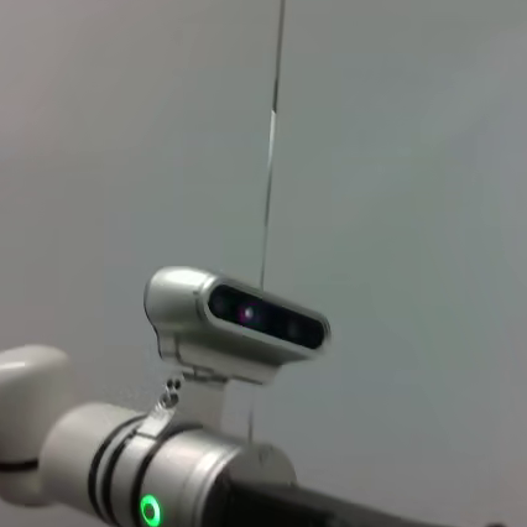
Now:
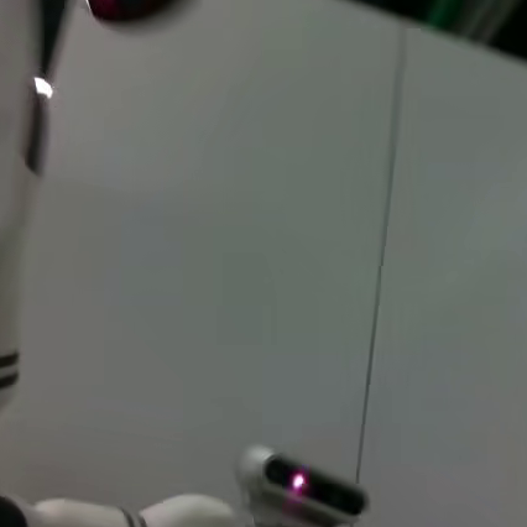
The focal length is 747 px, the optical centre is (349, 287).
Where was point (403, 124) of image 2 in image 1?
[288, 37]
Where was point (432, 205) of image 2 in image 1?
[326, 128]
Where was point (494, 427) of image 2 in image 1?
[408, 368]
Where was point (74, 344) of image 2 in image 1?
out of view
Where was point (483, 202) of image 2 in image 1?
[385, 120]
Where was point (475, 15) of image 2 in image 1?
out of view
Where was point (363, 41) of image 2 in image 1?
out of view
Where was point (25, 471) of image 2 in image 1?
out of view
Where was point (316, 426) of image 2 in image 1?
hidden
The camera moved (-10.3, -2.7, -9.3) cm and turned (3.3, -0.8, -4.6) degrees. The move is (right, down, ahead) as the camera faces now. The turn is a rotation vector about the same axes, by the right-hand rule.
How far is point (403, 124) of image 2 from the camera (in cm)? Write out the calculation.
Same point in image 1: (288, 37)
Lens distortion: small
Corrected for the turn = (288, 37) rotated by (-3.3, 0.8, 4.6) degrees = (318, 81)
Disparity in x = 318 − 403 = -85 px
Pixels from centre = 318 − 349 = -31 px
Depth = (focal length × move right − pixels from centre × move ahead) ÷ disparity = (747 × (-10.3) − (-31) × (-9.3)) ÷ (-85) = (-7694.1 − 288.3) ÷ (-85) = -7982.4 ÷ (-85) = 93.9 cm
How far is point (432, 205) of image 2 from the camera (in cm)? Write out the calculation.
Same point in image 1: (326, 128)
Lens distortion: small
Corrected for the turn = (326, 128) rotated by (-3.3, 0.8, 4.6) degrees = (348, 172)
Disparity in x = 348 − 432 = -84 px
Pixels from centre = 348 − 349 = -1 px
Depth = (focal length × move right − pixels from centre × move ahead) ÷ disparity = (747 × (-10.3) − (-1) × (-9.3)) ÷ (-84) = (-7694.1 − 9.3) ÷ (-84) = -7703.4 ÷ (-84) = 91.7 cm
